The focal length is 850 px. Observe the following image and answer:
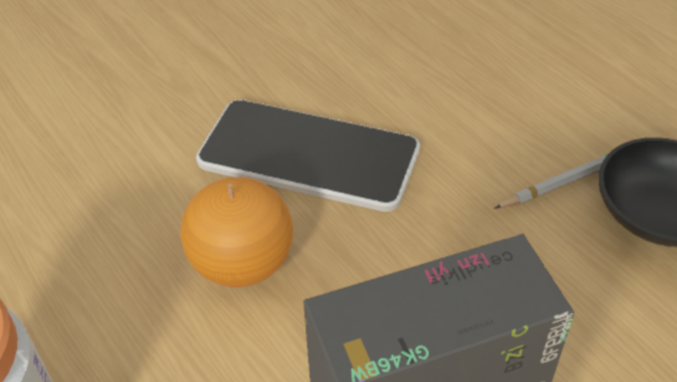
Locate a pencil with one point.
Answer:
(553, 183)

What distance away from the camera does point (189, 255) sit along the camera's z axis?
1.639 feet

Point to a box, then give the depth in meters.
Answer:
(434, 380), 0.300 meters

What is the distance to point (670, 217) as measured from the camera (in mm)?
553

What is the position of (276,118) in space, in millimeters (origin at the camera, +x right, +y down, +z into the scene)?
(-45, -52, 618)

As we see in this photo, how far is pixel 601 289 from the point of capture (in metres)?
0.52

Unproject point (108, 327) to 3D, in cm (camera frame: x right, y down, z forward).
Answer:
(-13.5, 8.1, 50.9)

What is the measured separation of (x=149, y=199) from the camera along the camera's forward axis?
0.58 meters

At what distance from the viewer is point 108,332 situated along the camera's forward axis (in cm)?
50.7

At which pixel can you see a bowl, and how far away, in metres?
[670, 192], 0.568 metres

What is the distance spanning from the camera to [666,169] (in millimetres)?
577

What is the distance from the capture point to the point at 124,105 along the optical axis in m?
0.64

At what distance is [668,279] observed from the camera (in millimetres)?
524
